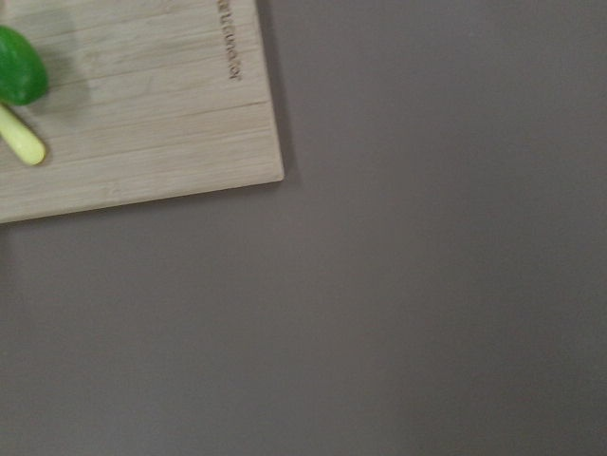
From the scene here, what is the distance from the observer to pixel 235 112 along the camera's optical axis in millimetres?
356

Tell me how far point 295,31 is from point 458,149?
0.547ft

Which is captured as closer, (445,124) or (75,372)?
(445,124)

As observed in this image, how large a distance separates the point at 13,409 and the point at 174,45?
1.152ft

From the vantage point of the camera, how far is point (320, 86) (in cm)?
36.8

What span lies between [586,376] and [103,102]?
0.453 meters

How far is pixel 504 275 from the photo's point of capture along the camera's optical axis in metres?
0.355

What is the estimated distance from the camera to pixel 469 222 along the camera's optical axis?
357 millimetres

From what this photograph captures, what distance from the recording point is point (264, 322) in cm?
37.2

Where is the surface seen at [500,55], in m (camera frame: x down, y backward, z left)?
(-0.141, -0.354, -0.158)

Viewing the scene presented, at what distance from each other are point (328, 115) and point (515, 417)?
0.942 ft

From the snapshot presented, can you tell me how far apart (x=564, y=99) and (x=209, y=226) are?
1.008 ft

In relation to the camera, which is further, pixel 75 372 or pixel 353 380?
pixel 75 372

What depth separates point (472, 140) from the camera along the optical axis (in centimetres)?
35.7

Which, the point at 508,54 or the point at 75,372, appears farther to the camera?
the point at 75,372

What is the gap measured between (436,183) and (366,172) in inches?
2.26

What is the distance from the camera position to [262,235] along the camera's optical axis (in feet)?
1.223

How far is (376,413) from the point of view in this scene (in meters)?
0.363

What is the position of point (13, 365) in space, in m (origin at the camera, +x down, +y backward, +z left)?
(0.121, -0.394, 0.260)

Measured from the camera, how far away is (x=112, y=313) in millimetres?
385

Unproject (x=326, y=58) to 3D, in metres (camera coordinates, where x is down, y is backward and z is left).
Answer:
(-0.143, -0.367, -0.019)
